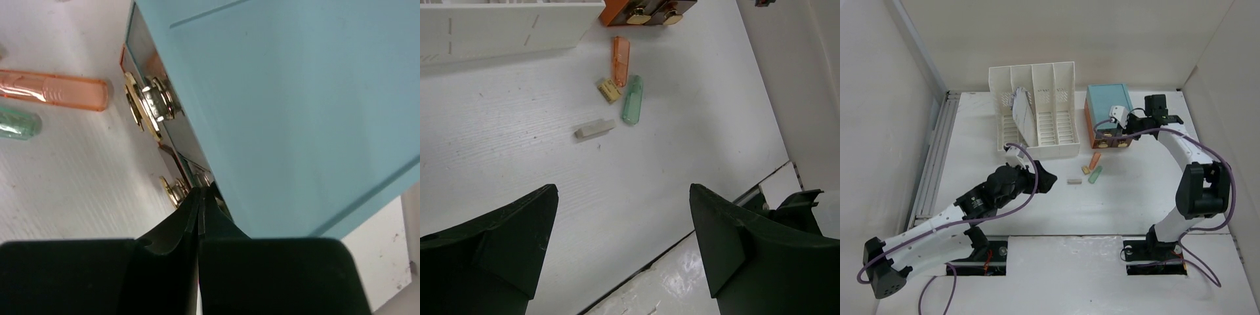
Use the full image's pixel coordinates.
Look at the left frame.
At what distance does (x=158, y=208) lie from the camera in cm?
26.8

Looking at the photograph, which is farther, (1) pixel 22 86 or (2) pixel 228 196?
(1) pixel 22 86

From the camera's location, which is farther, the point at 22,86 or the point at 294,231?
the point at 22,86

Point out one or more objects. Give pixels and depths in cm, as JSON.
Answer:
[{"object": "gold knob", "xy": [172, 189], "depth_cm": 22.6}]

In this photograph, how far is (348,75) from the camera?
147mm

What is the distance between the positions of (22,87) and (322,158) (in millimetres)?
225

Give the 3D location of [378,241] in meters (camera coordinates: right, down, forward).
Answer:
(0.269, 0.132, 0.412)

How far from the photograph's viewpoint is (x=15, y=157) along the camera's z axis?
0.21 meters

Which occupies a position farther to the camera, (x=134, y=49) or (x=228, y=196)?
(x=134, y=49)

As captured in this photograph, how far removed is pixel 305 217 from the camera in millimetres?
151

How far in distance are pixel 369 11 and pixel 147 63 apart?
0.13 meters

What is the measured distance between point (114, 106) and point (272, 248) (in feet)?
0.77

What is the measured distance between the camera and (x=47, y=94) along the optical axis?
20.6cm

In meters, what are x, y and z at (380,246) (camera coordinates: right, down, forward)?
(0.273, 0.141, 0.415)

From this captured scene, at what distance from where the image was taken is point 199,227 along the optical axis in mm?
90

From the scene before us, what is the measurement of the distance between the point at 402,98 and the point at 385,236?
0.34 m

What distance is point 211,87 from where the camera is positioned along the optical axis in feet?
0.38

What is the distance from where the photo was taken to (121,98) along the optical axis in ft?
0.78
